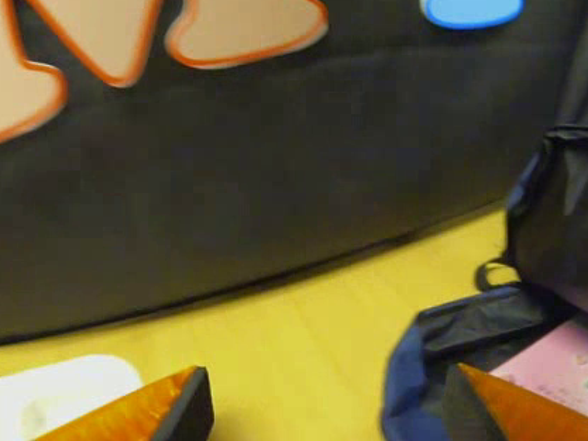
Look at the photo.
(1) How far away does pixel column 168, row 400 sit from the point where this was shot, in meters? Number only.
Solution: 0.128
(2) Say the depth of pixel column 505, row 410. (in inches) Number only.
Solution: 4.4
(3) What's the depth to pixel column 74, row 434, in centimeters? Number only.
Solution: 10.0
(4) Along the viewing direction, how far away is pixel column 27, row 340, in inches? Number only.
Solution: 18.4
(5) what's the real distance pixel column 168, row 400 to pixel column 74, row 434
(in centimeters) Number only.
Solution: 3.5
